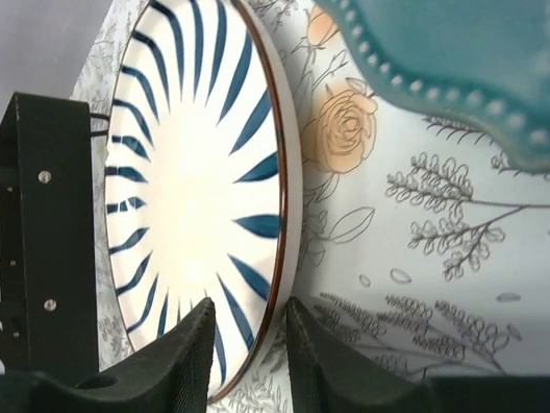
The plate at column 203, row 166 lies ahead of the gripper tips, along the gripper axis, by 8cm.
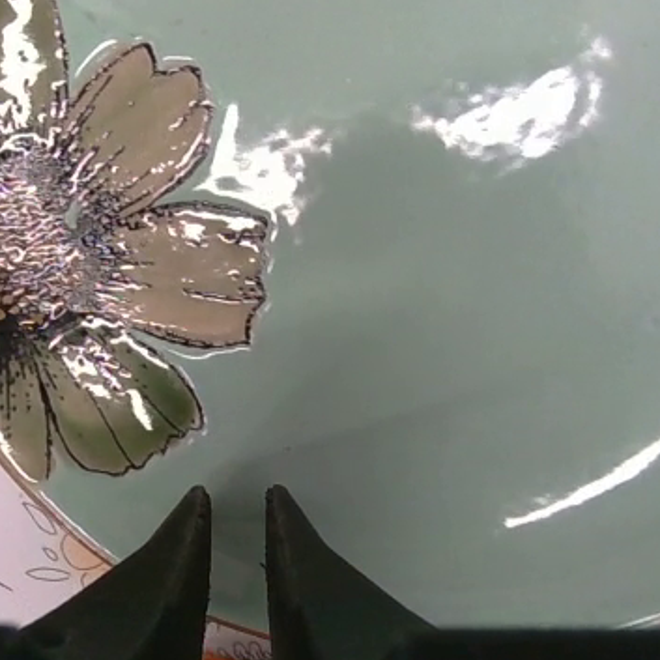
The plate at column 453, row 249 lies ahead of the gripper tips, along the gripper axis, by 3cm.
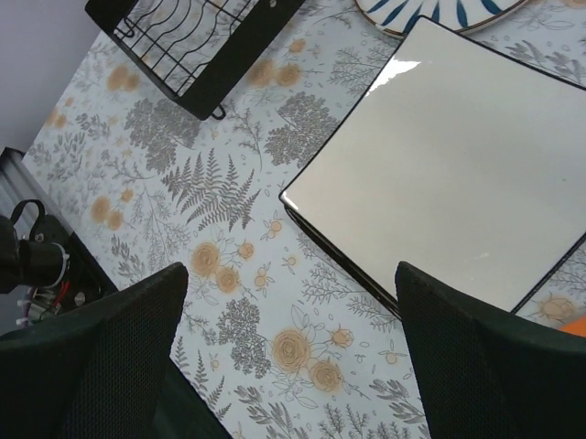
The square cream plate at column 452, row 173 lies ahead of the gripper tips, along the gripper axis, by 16cm.
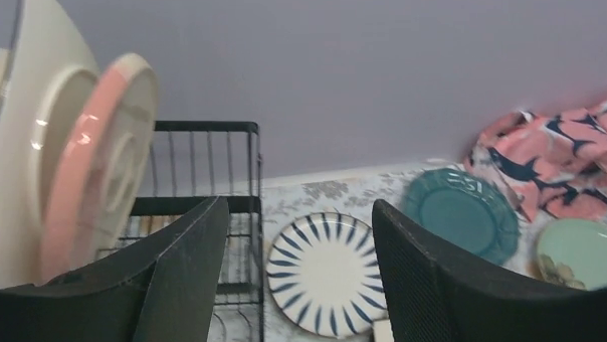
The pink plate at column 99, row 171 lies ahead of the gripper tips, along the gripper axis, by 9cm.
